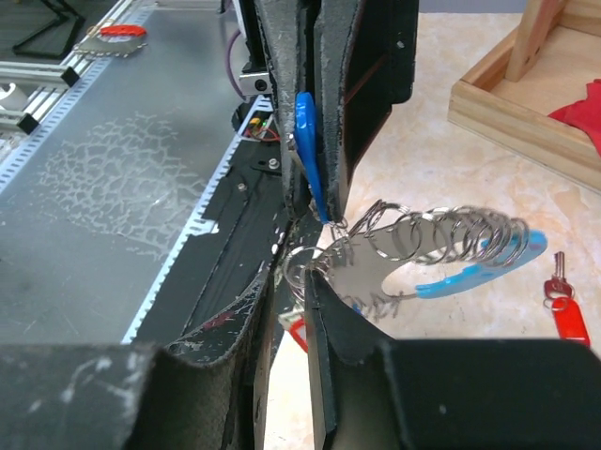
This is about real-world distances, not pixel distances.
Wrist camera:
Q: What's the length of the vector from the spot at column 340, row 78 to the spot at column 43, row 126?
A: ~69.9 cm
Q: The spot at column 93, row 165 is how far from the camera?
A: ~54.6 cm
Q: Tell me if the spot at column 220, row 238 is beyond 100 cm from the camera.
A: no
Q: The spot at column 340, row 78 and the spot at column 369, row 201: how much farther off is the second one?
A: ~32.1 cm
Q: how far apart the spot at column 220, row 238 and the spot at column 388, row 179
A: ~21.1 cm
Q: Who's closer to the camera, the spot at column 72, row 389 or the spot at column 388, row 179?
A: the spot at column 72, row 389
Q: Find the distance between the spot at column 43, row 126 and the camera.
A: ~62.3 cm
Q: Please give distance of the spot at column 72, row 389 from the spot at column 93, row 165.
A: ~60.1 cm
